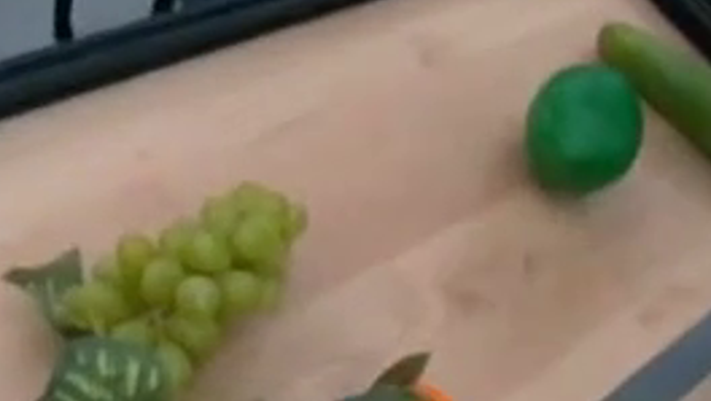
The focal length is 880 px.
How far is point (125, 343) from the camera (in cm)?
34.5
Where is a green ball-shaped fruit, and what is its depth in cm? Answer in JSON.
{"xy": [588, 114], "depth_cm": 47.8}
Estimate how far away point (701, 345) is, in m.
0.496
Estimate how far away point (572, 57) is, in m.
0.587
